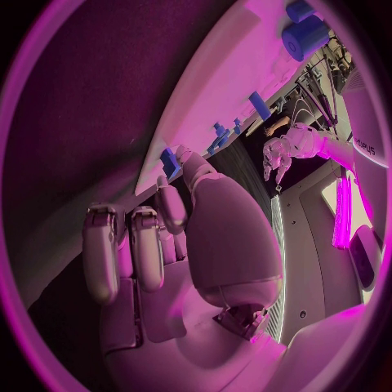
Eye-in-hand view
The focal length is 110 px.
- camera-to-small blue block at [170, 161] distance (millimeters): 123
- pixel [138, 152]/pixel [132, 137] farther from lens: pixel [138, 152]
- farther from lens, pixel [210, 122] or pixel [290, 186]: pixel [290, 186]
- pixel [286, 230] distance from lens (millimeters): 1460
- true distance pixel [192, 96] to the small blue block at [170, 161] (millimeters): 68
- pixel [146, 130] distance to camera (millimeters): 85
